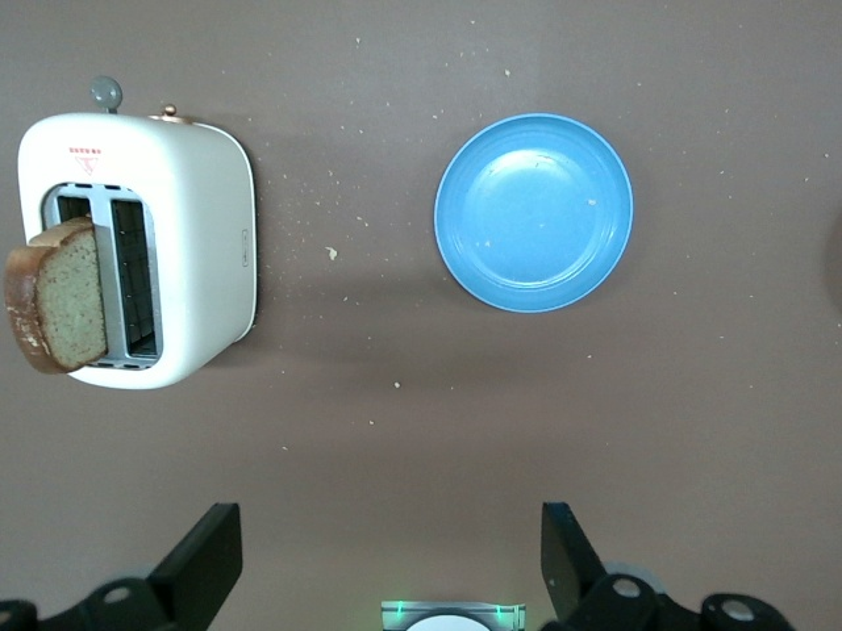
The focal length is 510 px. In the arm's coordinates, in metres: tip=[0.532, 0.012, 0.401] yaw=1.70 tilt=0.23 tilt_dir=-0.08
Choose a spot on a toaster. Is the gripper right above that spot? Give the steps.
Toaster: at (162, 183)
Spot straight below the gripper: (433, 261)
Gap right in the picture ≈ -0.198 m
Gap up in the picture ≈ 0.094 m
Picture right, in the arm's axes = (cos(yaw), sin(yaw)) = (cos(1.70), sin(1.70)) = (-0.129, 0.992)
Picture up, in the arm's axes = (-sin(yaw), cos(yaw)) = (-0.992, -0.129)
Move = gap right * picture right + gap up * picture up = -0.198 * (-0.129, 0.992) + 0.094 * (-0.992, -0.129) = (-0.068, -0.209) m
Target = tip + move = (0.532, 0.012) + (-0.068, -0.209) = (0.464, -0.197) m
Distance to move = sqrt((-0.068)^2 + (-0.209)^2) = 0.220 m
Lined up (within 0.02 m)? 0.220 >= 0.02, so no
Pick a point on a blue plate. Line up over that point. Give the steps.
Blue plate: at (533, 200)
Spot straight below the gripper: (433, 261)
Gap right in the picture ≈ 0.104 m
Gap up in the picture ≈ 0.064 m
Picture right, in the arm's axes = (cos(yaw), sin(yaw)) = (cos(1.70), sin(1.70)) = (-0.129, 0.992)
Picture up, in the arm's axes = (-sin(yaw), cos(yaw)) = (-0.992, -0.129)
Move = gap right * picture right + gap up * picture up = 0.104 * (-0.129, 0.992) + 0.064 * (-0.992, -0.129) = (-0.077, 0.095) m
Target = tip + move = (0.532, 0.012) + (-0.077, 0.095) = (0.455, 0.107) m
Distance to move = sqrt((-0.077)^2 + 0.095^2) = 0.122 m
Lined up before moving (within 0.02 m)? 0.122 >= 0.02, so no
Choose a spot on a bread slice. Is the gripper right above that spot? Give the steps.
Bread slice: at (54, 289)
Spot straight below the gripper: (433, 261)
Gap right in the picture ≈ -0.259 m
Gap up in the picture ≈ 0.026 m (as if seen from straight overhead; perspective puts the point's pixel below the landing spot)
Picture right, in the arm's axes = (cos(yaw), sin(yaw)) = (cos(1.70), sin(1.70)) = (-0.129, 0.992)
Picture up, in the arm's axes = (-sin(yaw), cos(yaw)) = (-0.992, -0.129)
Move = gap right * picture right + gap up * picture up = -0.259 * (-0.129, 0.992) + 0.026 * (-0.992, -0.129) = (0.008, -0.260) m
Target = tip + move = (0.532, 0.012) + (0.008, -0.260) = (0.540, -0.248) m
Distance to move = sqrt(0.008^2 + (-0.260)^2) = 0.260 m
Lined up (within 0.02 m)? 0.260 >= 0.02, so no
